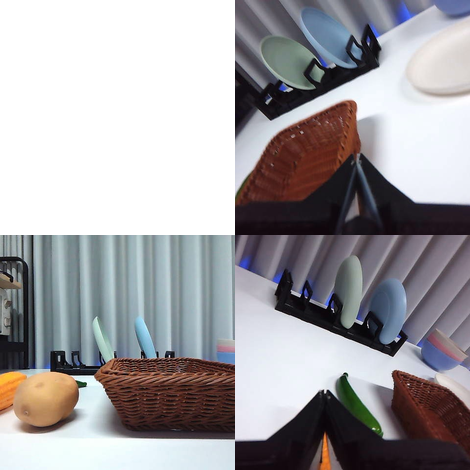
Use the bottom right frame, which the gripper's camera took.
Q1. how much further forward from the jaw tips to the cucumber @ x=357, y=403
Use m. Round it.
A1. 0.19 metres

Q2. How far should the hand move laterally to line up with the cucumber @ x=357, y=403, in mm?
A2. right 53 millimetres

